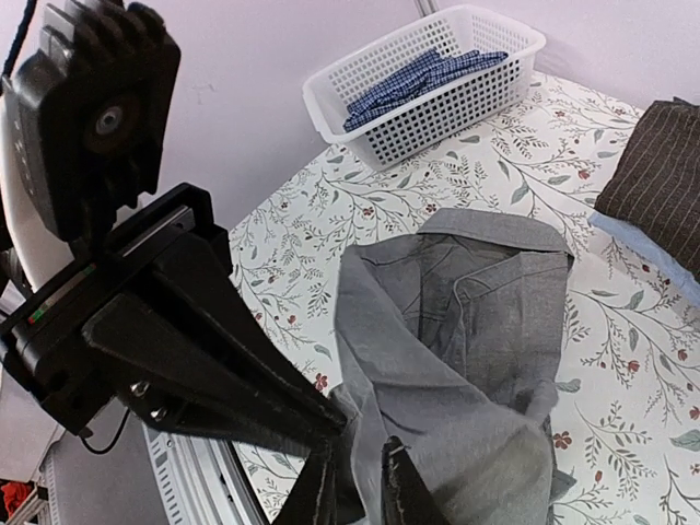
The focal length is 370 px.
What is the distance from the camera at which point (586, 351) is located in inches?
11.37

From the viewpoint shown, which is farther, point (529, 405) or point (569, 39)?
point (569, 39)

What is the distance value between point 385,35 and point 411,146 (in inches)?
10.22

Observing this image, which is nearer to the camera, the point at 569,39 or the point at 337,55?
the point at 569,39

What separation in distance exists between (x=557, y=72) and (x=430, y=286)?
1.477 ft

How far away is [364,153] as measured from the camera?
0.487 meters

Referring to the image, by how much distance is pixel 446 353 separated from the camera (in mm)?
327

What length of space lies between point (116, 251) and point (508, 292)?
1.025ft

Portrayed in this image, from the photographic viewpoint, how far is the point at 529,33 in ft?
1.377

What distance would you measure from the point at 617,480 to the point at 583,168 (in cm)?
34.9

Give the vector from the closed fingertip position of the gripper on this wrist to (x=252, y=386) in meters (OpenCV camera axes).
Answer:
(-0.031, -0.015, 0.010)

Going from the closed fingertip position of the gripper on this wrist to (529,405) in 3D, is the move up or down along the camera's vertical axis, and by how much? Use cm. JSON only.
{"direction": "down", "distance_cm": 6.8}

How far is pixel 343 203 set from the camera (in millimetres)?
538

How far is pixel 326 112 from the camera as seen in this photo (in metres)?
0.555

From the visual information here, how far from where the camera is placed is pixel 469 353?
0.318 metres

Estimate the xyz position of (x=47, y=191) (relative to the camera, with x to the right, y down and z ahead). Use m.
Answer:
(-0.067, -0.015, 0.062)

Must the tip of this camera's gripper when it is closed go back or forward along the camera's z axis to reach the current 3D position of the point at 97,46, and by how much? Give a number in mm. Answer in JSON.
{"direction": "back", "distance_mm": 45}

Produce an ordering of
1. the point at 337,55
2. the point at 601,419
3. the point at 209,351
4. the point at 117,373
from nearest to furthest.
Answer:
1. the point at 117,373
2. the point at 209,351
3. the point at 601,419
4. the point at 337,55

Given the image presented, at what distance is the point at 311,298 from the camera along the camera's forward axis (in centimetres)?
46.7

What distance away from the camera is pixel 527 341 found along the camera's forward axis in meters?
0.300

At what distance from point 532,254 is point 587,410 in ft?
0.510

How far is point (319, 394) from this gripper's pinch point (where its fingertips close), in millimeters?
22

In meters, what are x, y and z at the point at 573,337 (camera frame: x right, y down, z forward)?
(0.207, 0.072, 0.302)

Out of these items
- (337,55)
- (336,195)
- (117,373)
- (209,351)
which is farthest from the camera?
(337,55)

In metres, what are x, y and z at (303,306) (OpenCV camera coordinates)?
(-0.061, 0.058, 0.464)

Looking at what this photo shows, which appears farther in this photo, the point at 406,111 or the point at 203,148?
the point at 203,148

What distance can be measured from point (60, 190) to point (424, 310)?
1.088 feet
